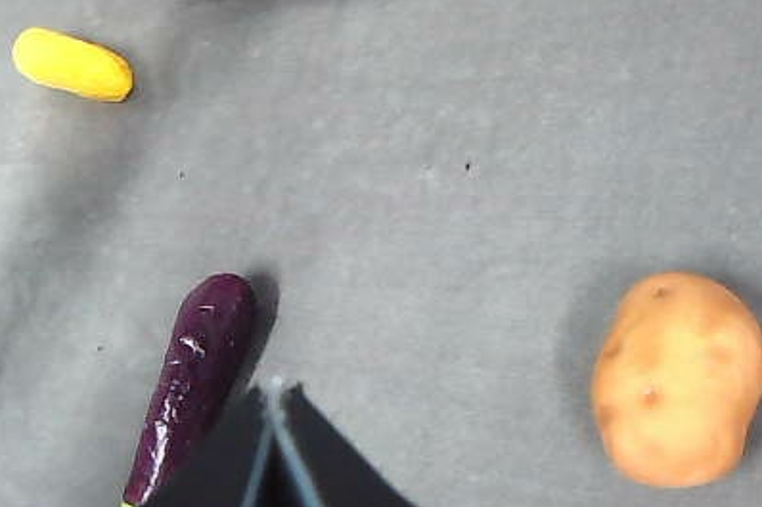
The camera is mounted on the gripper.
1. How much distance separates the camera from the mottled dark grey counter at pixel 420,167?
A: 57.8 inches B: 34.3 inches C: 20.3 inches
C
2. Actual length of the orange-brown potato at pixel 682,377, please.
A: 3.6 inches B: 16.1 inches C: 34.2 inches D: 7.6 inches
A
3. What is the distance between the camera and the orange-brown potato at pixel 682,377?
A: 5.6 inches B: 13.6 inches C: 8.7 inches
B
